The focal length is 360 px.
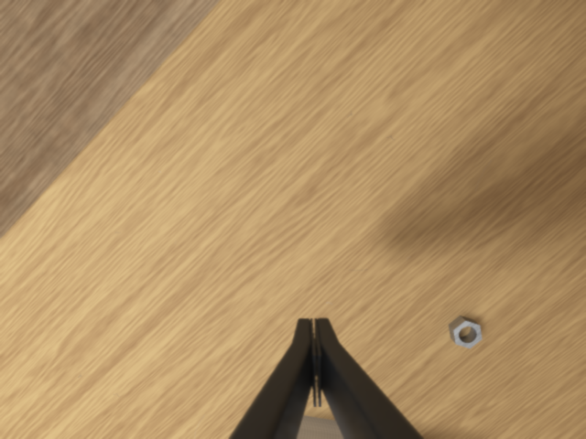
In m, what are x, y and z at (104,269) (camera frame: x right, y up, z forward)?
(-0.121, -0.032, 0.232)

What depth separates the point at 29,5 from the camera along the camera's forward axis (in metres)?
0.97

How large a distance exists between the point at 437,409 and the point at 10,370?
28.7 centimetres

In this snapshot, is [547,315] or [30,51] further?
[30,51]

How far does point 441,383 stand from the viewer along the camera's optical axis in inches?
9.27

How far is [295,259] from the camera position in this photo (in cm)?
22.7

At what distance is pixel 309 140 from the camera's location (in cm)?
21.6

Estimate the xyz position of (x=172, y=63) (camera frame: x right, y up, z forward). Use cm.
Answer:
(-7.1, 9.1, 21.2)

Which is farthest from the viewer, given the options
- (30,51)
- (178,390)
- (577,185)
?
(30,51)

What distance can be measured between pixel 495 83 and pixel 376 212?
0.326ft

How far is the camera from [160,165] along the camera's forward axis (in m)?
0.22

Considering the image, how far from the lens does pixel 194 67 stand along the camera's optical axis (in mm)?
212

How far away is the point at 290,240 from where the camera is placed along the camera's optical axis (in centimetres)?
22.5

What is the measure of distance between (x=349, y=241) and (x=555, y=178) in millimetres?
127

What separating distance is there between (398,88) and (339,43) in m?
0.04

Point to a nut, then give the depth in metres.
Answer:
(469,337), 0.226 metres

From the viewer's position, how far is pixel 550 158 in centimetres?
21.3
